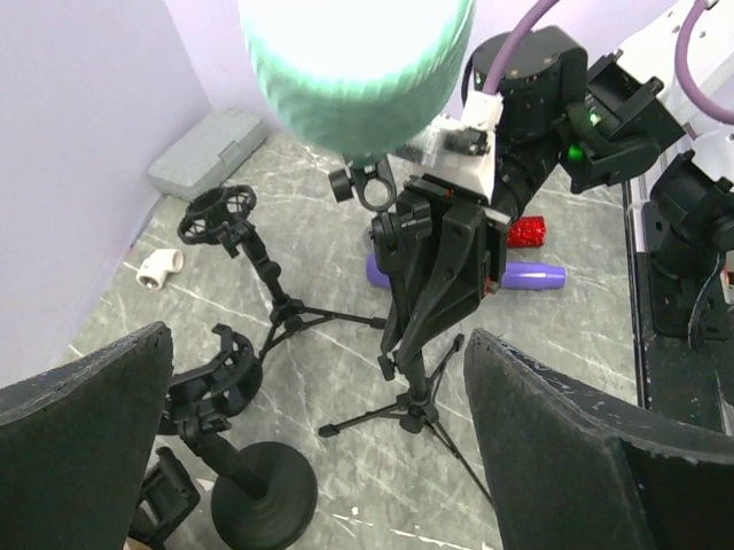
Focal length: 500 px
From the camera's point of view, which is nearer: point (x=43, y=472) or point (x=275, y=126)? Return JSON.
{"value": "point (x=43, y=472)"}
Check which of the stand at (x=418, y=378) and point (x=646, y=524) is farther from the camera. Return JSON.
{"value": "stand at (x=418, y=378)"}
